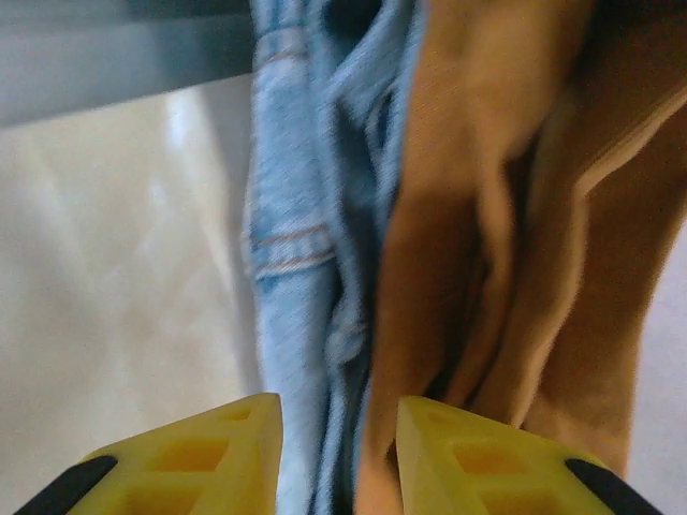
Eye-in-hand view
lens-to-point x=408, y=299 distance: 9.4 cm
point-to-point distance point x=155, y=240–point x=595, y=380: 11.8 cm
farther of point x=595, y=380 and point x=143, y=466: Point x=595, y=380
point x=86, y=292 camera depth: 9.7 cm
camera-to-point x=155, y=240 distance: 11.0 cm
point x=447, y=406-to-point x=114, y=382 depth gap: 2.1 cm
